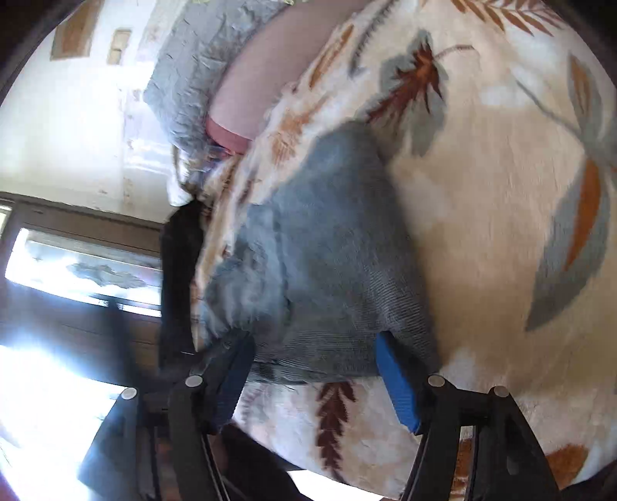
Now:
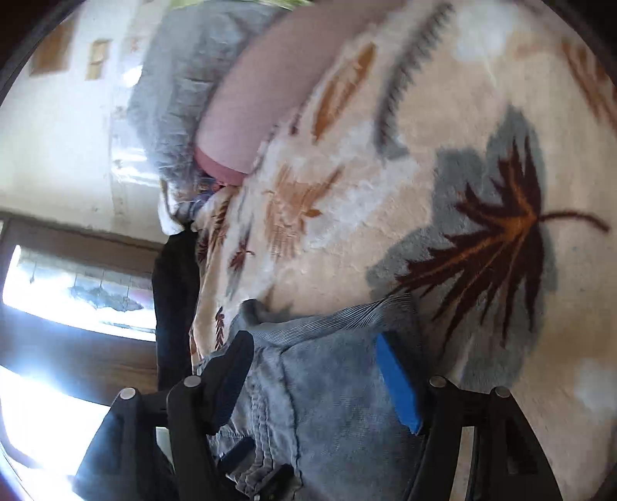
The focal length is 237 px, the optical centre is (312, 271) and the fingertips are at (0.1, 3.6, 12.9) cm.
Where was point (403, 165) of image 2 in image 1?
[363, 74]
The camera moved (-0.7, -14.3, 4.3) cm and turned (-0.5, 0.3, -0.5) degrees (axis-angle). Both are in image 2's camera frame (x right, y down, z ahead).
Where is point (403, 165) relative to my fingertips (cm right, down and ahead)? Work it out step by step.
In image 1: (363, 74)
Lens distortion: too large to triangulate
Depth: about 14.6 cm
Right of the camera: about 6.4 cm
Down from the camera: about -7.4 cm
Offset = (right, down, depth) - fingertips = (6.4, -7.4, 14.6) - (0.1, 3.6, 12.9) = (6.3, -11.0, 1.7) cm
Between the fingers? no
